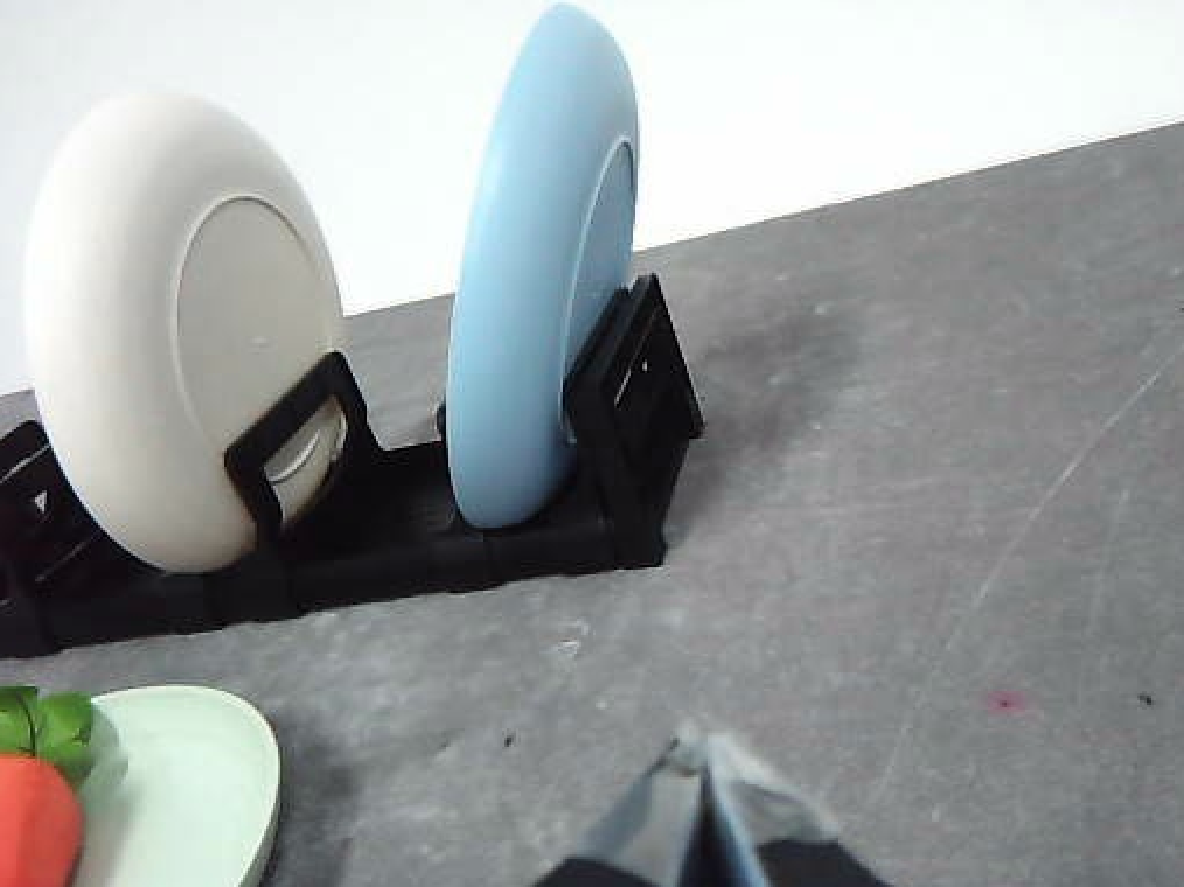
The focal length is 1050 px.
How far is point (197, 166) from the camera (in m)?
0.40
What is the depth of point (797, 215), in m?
0.73
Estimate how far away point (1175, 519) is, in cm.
34.2
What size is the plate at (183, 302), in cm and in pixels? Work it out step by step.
Actual span ≈ 16.8 cm
Edges: (86, 504), (249, 130)
Apparent span = √((249 - 86)² + (504 - 130)²) = 408 px
